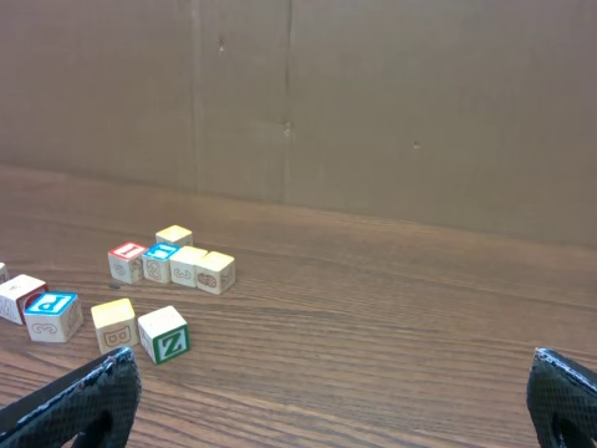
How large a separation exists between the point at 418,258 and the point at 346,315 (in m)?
0.16

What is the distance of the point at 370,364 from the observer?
346mm

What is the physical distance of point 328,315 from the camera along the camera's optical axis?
40.4cm

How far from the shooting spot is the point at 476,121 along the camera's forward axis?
0.53m

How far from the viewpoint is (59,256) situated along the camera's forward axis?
48.4 centimetres

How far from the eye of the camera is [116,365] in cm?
8.9

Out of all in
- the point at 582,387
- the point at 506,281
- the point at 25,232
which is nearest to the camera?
the point at 582,387

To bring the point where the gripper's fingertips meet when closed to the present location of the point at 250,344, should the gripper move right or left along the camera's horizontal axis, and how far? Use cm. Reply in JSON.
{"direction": "left", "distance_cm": 4.9}

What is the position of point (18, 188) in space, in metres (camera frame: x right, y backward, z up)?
(-0.434, -0.661, 0.055)

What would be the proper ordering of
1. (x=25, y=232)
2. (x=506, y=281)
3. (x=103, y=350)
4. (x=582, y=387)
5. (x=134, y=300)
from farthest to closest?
(x=25, y=232)
(x=506, y=281)
(x=134, y=300)
(x=103, y=350)
(x=582, y=387)

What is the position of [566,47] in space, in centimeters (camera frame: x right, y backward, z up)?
(33.4, -47.1, 21.9)

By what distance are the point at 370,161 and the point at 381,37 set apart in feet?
0.55

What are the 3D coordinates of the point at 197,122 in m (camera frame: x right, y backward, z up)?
(-0.154, -0.635, 0.157)

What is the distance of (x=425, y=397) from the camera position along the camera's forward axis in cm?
31.5

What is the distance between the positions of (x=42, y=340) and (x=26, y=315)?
26 millimetres

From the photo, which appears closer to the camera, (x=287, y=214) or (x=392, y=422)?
(x=392, y=422)

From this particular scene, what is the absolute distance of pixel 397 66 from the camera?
1.741ft

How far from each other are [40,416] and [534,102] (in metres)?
0.59

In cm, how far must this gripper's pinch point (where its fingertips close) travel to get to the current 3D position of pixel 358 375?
26.0

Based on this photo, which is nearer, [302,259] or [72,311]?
[72,311]

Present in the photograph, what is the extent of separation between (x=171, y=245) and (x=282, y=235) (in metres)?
0.15

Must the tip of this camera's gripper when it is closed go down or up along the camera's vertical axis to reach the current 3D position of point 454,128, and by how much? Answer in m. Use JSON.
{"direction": "up", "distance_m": 0.167}

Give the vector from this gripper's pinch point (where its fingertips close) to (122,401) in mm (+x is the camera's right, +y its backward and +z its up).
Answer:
(-46, 3, -5)

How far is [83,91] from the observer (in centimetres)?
66.6

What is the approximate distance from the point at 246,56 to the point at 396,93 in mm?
217

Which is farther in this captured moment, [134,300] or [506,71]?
[506,71]

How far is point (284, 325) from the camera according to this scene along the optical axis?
0.39 m
